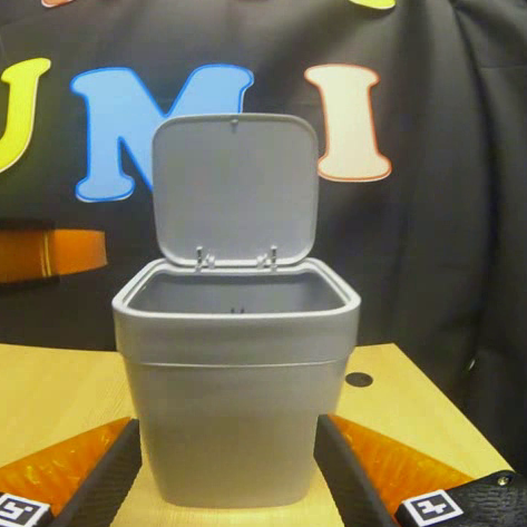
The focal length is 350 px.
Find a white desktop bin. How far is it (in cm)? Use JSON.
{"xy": [191, 302], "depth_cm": 42.1}
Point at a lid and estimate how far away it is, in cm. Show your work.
Pixel: (235, 160)
Opposite edges: (154, 190), (318, 190)
Span in the image = 318 - 154 = 164 px
Physical span ≈ 18.9 cm
Distance = focal length × physical span / span in the image = 350 × 18.9 / 164 = 40.3 cm
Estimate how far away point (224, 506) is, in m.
0.312
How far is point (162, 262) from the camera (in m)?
0.417
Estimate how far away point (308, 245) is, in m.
0.418
